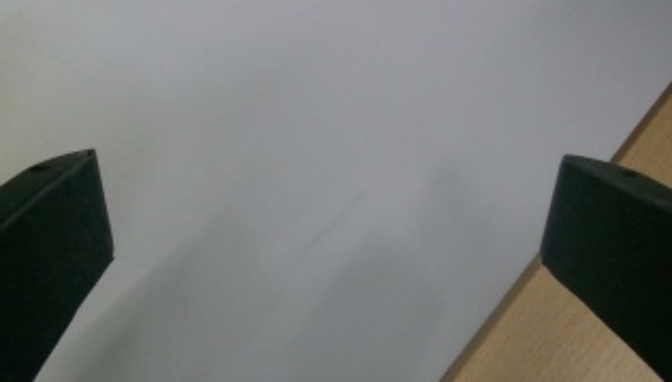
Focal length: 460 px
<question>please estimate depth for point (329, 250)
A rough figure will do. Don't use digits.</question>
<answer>twelve centimetres</answer>
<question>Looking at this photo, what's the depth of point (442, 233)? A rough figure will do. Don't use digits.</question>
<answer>thirteen centimetres</answer>
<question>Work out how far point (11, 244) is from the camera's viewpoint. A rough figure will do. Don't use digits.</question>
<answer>six centimetres</answer>
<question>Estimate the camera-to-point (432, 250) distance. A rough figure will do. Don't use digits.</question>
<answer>thirteen centimetres</answer>
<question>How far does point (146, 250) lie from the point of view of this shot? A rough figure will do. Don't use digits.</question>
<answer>twelve centimetres</answer>
